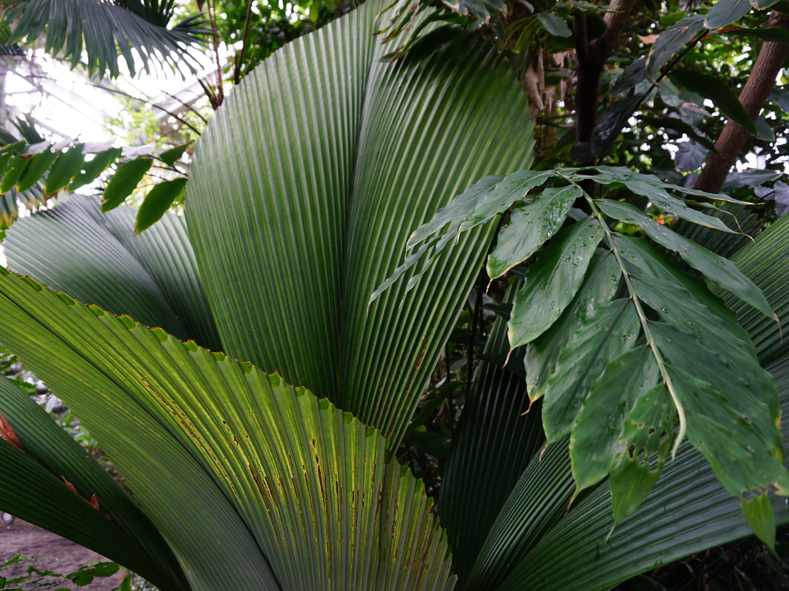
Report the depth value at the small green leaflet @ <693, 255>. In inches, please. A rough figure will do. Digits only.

27

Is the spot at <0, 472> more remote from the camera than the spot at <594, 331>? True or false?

true

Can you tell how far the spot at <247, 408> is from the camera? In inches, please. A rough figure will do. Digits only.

31

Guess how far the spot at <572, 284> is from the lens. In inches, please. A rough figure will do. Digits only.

26

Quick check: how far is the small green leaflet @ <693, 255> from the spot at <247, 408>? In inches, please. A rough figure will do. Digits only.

21

